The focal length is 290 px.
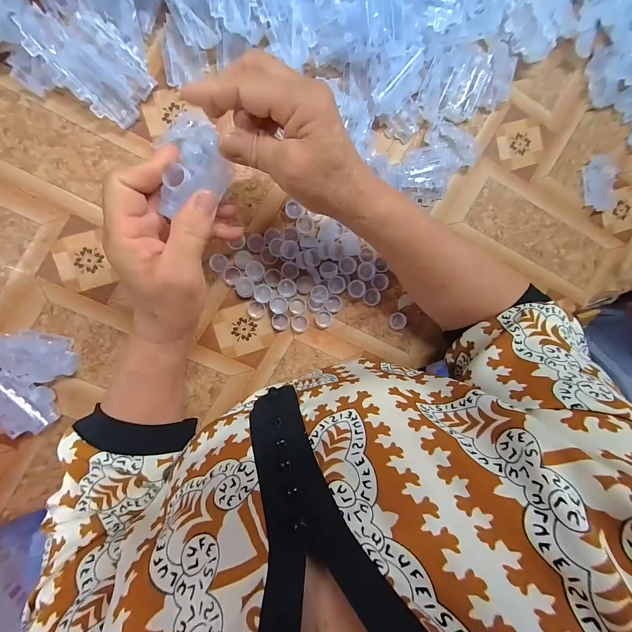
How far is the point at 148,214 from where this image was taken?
208mm

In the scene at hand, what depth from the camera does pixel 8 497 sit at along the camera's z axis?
0.315 m

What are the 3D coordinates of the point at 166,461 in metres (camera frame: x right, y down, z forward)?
(-0.139, 0.135, 0.272)

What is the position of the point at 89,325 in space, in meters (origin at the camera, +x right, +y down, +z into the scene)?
(-0.246, 0.010, 0.318)

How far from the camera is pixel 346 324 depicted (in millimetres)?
358

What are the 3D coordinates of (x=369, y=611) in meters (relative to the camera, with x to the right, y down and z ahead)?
(0.025, 0.141, 0.139)

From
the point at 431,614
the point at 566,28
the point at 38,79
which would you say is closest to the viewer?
the point at 431,614

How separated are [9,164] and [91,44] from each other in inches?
5.60

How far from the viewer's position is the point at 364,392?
0.247 m

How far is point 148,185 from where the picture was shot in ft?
0.648

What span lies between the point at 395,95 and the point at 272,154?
0.693 feet

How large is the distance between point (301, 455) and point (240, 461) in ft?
0.146

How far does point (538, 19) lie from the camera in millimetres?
339

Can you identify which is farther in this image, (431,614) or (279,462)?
(279,462)

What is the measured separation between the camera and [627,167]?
0.399 m

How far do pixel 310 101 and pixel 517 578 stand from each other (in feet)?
0.947

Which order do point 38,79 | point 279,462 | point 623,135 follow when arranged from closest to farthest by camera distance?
point 279,462, point 38,79, point 623,135

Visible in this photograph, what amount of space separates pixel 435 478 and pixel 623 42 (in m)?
0.562

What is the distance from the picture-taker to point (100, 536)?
244 millimetres

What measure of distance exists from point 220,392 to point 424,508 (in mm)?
246

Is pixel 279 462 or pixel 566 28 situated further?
pixel 566 28

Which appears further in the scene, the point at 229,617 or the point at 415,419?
the point at 415,419

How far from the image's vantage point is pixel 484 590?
141mm
